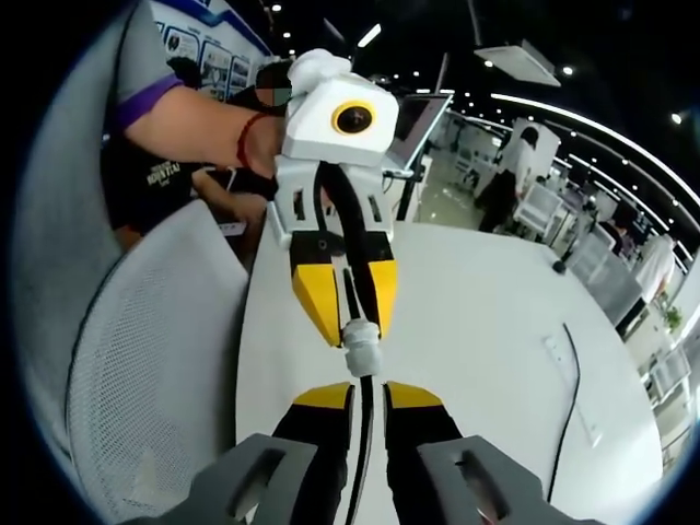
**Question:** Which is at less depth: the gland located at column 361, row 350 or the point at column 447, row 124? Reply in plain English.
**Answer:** Between the gland located at column 361, row 350 and the point at column 447, row 124, the one more in the foreground is the gland located at column 361, row 350.

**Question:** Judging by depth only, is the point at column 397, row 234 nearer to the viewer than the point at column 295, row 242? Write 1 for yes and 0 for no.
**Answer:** 0

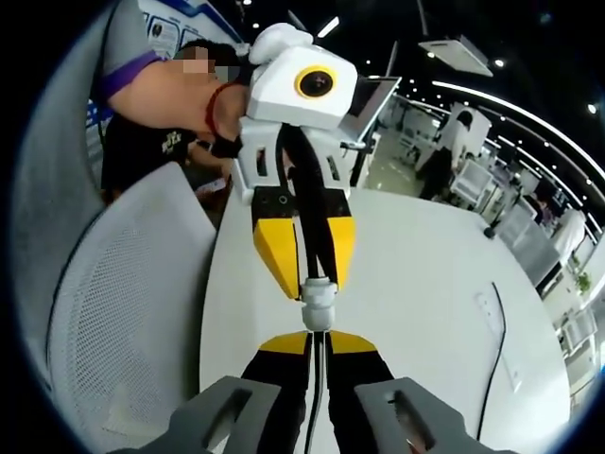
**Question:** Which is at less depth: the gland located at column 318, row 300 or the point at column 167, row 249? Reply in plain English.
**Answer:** Between the gland located at column 318, row 300 and the point at column 167, row 249, the one more in the foreground is the gland located at column 318, row 300.

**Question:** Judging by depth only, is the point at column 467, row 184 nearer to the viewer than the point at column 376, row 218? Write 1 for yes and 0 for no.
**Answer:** 0

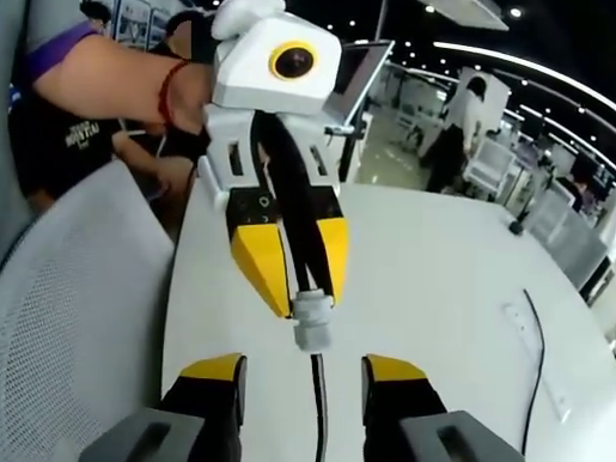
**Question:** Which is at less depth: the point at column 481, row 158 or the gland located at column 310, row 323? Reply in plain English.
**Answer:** Between the point at column 481, row 158 and the gland located at column 310, row 323, the one more in the foreground is the gland located at column 310, row 323.

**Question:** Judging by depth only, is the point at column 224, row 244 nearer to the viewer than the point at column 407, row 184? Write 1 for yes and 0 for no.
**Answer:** 1

